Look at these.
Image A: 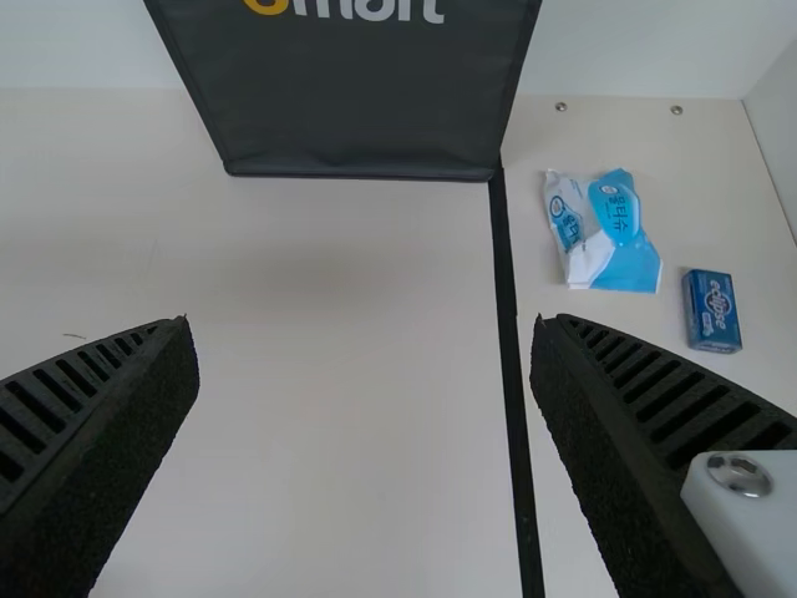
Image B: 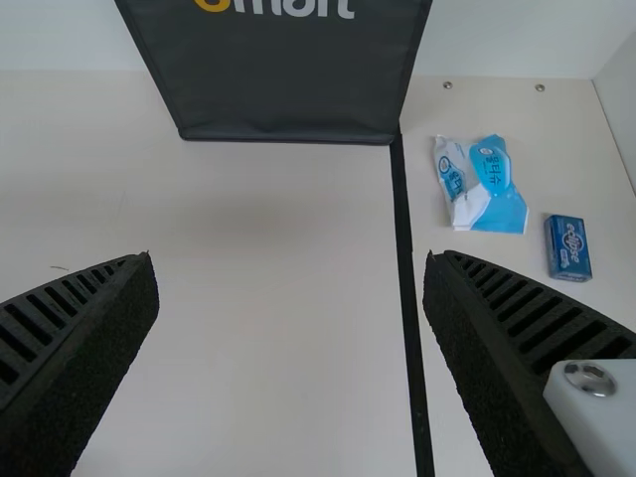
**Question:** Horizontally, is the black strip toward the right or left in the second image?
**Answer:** right

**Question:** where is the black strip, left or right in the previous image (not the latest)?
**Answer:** right

